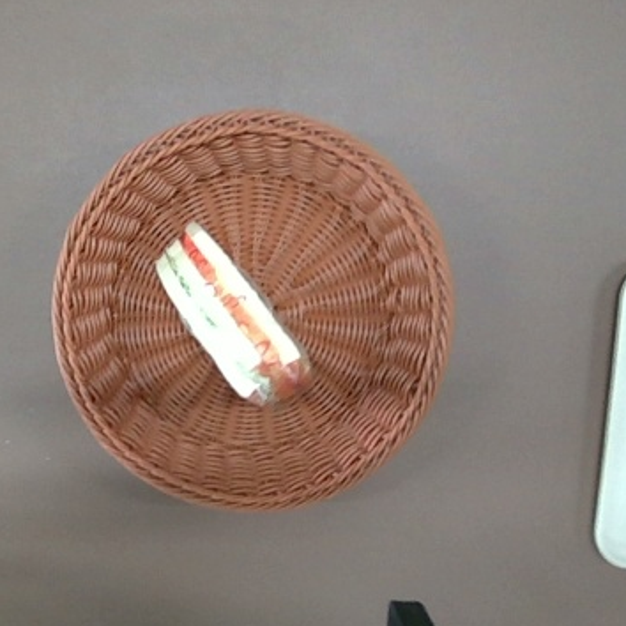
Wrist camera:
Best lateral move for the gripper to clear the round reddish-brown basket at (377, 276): left.
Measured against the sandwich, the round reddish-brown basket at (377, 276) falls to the right in the image.
